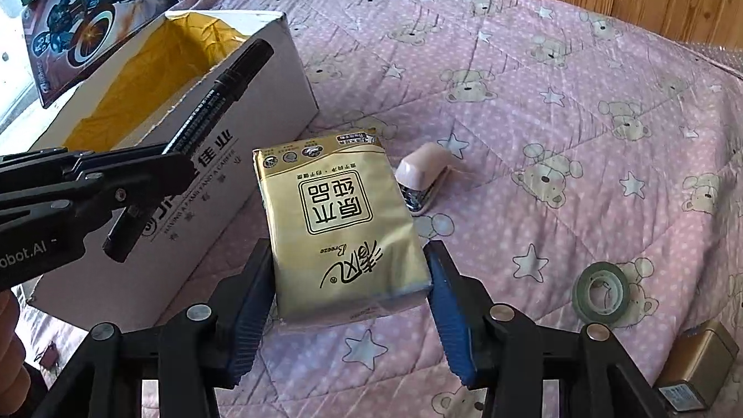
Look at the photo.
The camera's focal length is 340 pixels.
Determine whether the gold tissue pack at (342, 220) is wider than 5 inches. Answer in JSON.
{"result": false}

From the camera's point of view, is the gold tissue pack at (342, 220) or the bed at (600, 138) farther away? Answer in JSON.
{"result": "bed"}

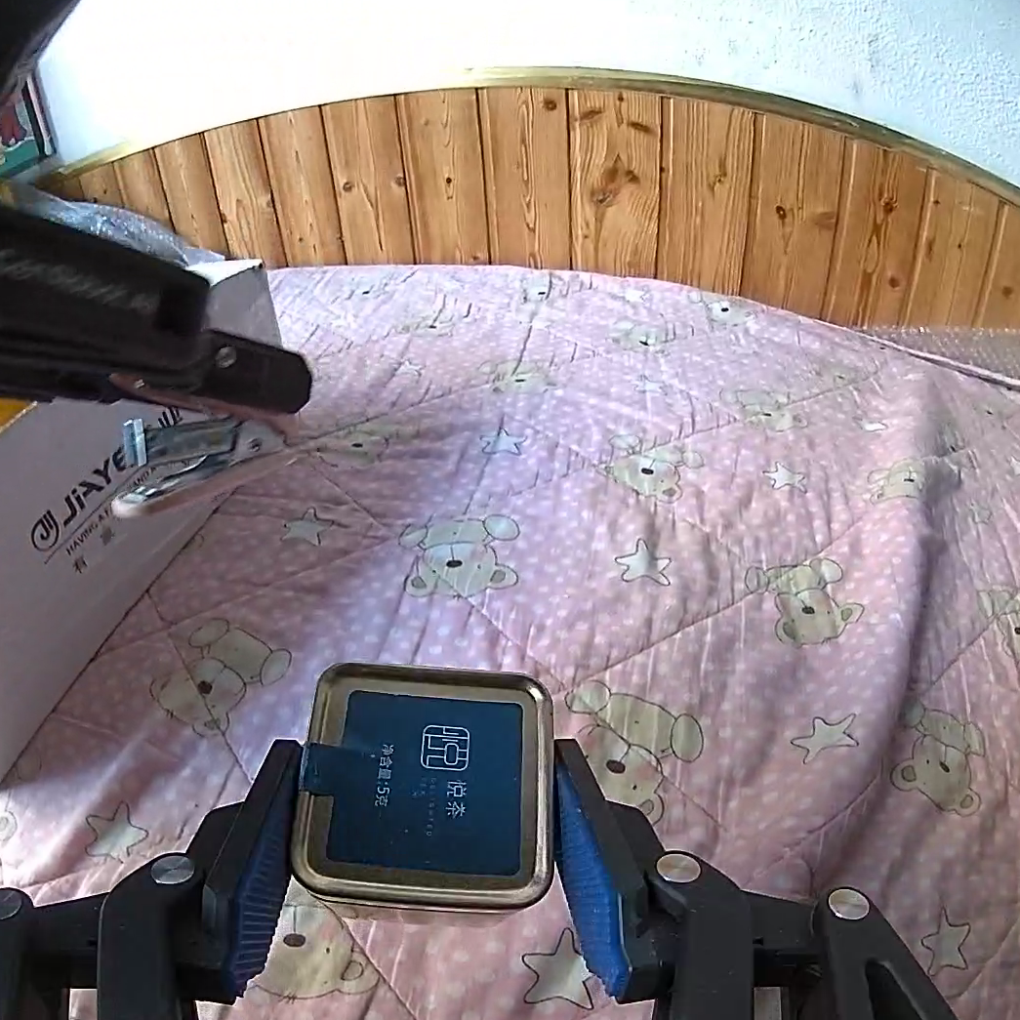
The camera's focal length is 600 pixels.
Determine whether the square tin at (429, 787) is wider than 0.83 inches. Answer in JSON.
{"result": true}

